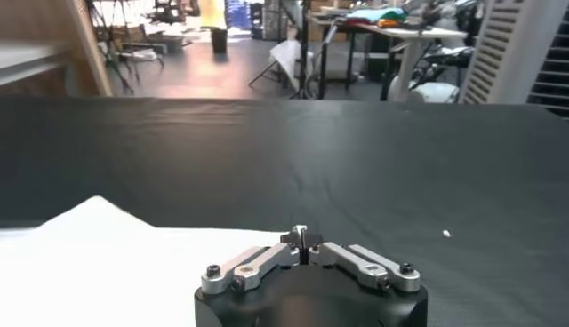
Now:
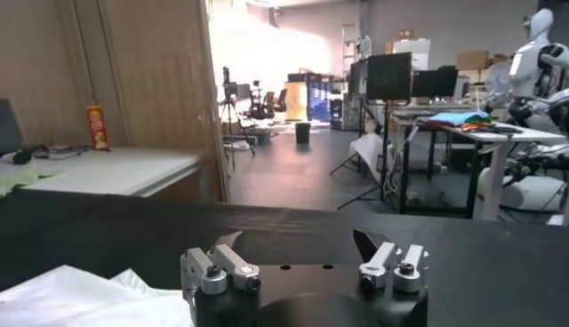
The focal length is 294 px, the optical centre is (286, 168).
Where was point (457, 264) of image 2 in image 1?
[347, 142]
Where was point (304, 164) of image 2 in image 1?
[221, 76]
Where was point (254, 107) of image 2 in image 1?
[160, 8]
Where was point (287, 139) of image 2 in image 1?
[203, 48]
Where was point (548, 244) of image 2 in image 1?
[442, 119]
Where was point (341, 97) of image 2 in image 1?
[262, 1]
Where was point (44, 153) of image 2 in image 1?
out of view
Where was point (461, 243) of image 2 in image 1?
[356, 122]
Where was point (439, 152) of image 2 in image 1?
[357, 61]
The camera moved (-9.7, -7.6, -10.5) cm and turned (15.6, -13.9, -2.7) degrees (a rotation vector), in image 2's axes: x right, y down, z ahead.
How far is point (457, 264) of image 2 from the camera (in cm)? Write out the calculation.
In image 1: (347, 142)
Lens distortion: small
Corrected for the turn = (347, 142) rotated by (-15.6, 13.9, 2.7) degrees = (428, 229)
Shift in y = 229 - 264 = -35 px
Pixels from centre = 229 - 168 = 61 px
Depth = (focal length × move down - pixels from centre × move ahead) / shift = (294 × (-7.6) - 61 × (-10.5)) / (-35) = (-2234.4 - (-640.5)) / (-35) = -1593.9 / (-35) = 45.5 cm
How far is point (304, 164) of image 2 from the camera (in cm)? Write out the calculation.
In image 1: (221, 76)
Lens distortion: small
Corrected for the turn = (221, 76) rotated by (-15.6, 13.9, 2.7) degrees = (297, 159)
Shift in x = 297 - 304 = -7 px, too small to triangulate
Depth ≈ 394.8 cm
